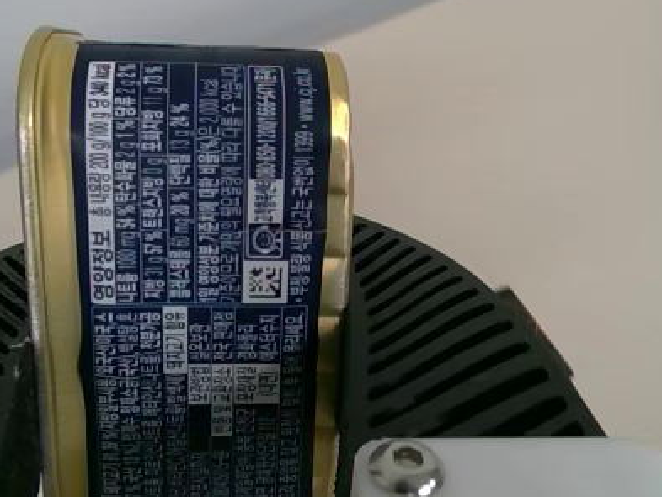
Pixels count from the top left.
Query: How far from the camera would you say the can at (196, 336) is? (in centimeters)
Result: 9.9 centimeters
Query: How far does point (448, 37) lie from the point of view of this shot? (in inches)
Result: 16.3 inches
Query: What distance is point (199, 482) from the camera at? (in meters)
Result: 0.105 meters
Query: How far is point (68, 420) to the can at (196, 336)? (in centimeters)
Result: 2.4 centimeters
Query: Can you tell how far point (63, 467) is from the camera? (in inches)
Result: 3.9 inches
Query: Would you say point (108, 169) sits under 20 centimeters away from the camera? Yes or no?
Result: Yes
